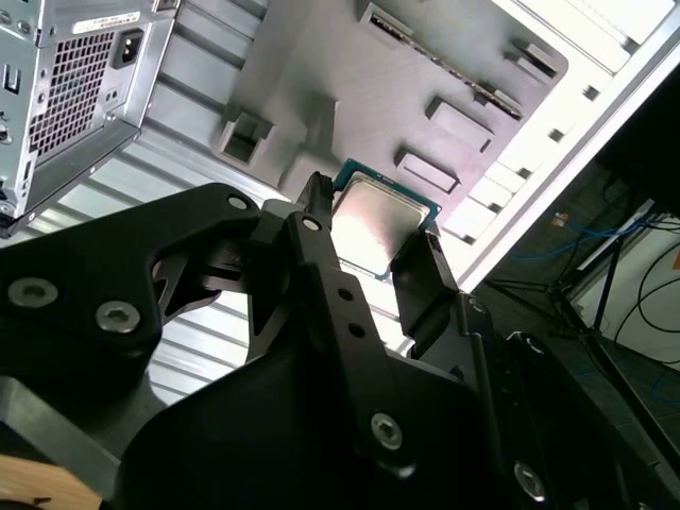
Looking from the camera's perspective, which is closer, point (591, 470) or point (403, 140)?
point (591, 470)

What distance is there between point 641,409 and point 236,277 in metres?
1.271

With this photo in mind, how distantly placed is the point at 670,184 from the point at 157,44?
1174mm

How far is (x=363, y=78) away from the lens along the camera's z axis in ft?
1.066

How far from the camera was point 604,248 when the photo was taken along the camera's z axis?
1125 mm

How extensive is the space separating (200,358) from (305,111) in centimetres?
32.4

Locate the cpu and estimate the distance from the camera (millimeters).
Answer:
(381, 225), 147 millimeters

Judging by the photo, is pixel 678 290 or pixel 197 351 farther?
pixel 678 290

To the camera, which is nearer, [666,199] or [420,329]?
[420,329]

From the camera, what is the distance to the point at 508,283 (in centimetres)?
145.8

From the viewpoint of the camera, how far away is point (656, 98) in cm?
113.4

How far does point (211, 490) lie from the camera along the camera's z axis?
0.171 ft

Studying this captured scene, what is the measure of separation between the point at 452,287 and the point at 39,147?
0.238 m

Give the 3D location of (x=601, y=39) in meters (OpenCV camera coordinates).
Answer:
(0.199, -0.162, 0.316)

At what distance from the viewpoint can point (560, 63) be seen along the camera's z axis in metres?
0.301

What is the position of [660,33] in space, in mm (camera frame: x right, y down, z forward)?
(242, -165, 314)

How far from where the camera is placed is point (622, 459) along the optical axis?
0.286ft

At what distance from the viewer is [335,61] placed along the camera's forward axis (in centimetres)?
31.8
